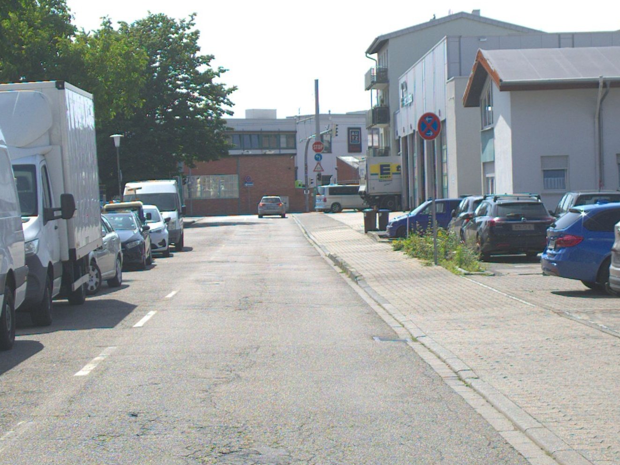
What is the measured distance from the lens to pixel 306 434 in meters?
11.3

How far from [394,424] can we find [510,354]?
5113 mm

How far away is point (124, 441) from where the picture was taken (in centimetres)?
1108

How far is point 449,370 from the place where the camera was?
15462mm

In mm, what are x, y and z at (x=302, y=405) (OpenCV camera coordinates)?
(-59, 1382, 12944)

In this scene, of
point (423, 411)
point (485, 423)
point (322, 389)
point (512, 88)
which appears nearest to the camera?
point (485, 423)

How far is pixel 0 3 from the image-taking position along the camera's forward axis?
1535 inches

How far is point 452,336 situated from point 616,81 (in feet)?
127

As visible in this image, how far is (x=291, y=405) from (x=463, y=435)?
2024 millimetres

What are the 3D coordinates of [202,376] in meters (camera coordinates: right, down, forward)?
(-1.01, 1.34, 15.04)

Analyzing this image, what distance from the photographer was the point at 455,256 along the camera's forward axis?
34710 millimetres

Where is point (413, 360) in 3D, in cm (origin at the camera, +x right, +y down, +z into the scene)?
(107, 130, 1650)

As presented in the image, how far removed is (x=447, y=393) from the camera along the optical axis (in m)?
13.9

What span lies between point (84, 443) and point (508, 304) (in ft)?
43.0

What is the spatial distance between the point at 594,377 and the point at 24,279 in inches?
247

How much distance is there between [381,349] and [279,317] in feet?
15.4

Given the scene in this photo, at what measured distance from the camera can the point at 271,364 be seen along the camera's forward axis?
52.8 ft

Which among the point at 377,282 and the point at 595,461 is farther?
the point at 377,282

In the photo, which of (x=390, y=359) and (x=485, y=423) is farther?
(x=390, y=359)

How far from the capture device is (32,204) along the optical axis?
18.5 meters

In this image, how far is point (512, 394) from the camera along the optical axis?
44.3ft

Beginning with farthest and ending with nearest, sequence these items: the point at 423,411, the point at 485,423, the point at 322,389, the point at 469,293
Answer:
1. the point at 469,293
2. the point at 322,389
3. the point at 423,411
4. the point at 485,423

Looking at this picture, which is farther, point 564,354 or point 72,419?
point 564,354
